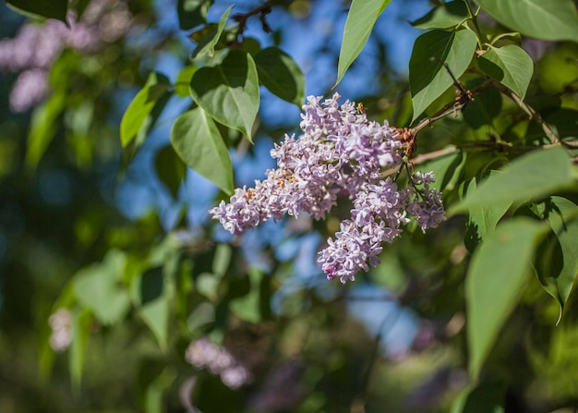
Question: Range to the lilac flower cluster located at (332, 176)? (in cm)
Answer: approximately 53.9 cm

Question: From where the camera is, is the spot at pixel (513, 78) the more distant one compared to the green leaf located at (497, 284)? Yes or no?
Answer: yes

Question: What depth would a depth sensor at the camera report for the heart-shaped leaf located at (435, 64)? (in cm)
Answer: approximately 52.9 cm

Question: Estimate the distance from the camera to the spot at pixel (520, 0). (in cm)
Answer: approximately 47.7 cm

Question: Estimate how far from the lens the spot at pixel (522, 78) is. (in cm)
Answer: approximately 52.6 cm

